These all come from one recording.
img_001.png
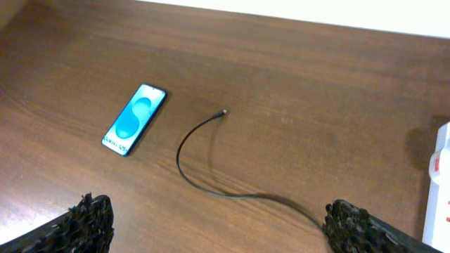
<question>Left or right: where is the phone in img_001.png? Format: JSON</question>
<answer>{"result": "left"}</answer>
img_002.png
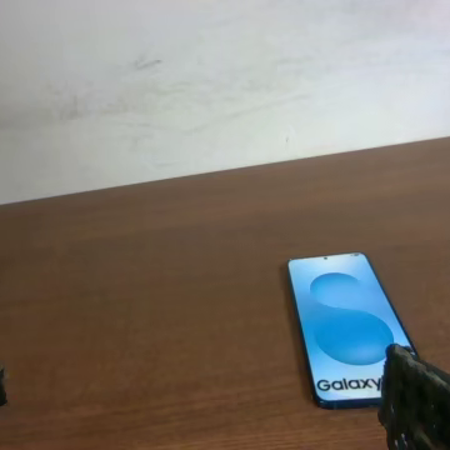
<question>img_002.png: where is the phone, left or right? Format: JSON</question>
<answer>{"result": "right"}</answer>
